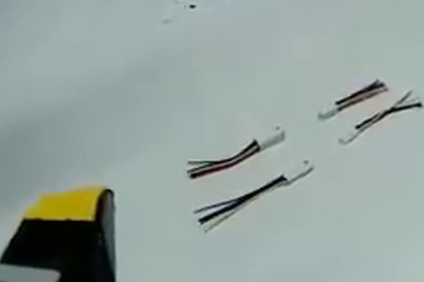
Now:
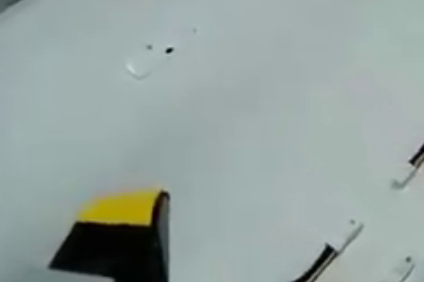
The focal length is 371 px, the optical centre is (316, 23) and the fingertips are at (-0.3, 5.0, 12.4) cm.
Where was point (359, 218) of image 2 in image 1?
[283, 128]
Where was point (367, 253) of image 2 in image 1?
[281, 153]
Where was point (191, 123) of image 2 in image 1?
[193, 55]
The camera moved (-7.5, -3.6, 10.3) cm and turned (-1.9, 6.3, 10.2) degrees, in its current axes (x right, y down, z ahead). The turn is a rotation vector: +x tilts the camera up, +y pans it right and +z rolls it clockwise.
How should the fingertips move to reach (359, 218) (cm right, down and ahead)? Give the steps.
Same point in image 1: (283, 128)
Lens distortion: large, but it has little effect on this depth
Corrected for the turn = (283, 128) rotated by (1.9, -6.3, -10.2) degrees = (260, 124)
Disparity in x = 260 - 359 = -99 px
Pixels from centre = 260 - 316 = -56 px
Depth = (focal length * move right - pixels from centre * move ahead) / disparity = (371 * (-7.5) - (-56) * 10.3) / (-99) = (-2782.5 - (-576.8)) / (-99) = -2205.7 / (-99) = 22.3 cm
Right of the camera: about 2.9 cm
Down from the camera: about 13.2 cm
Offset = (right, down, depth) - fingertips = (2.9, 13.2, 22.3) - (-0.3, 5.0, 12.4) = (3.2, 8.2, 9.9) cm
Between the fingers? no
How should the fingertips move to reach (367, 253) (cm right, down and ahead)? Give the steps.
Same point in image 1: (281, 153)
Lens distortion: too large to triangulate
Depth: about 19.8 cm
Right of the camera: about 3.2 cm
Down from the camera: about 14.4 cm
Offset = (right, down, depth) - fingertips = (3.2, 14.4, 19.8) - (-0.3, 5.0, 12.4) = (3.5, 9.4, 7.4) cm
Between the fingers? no
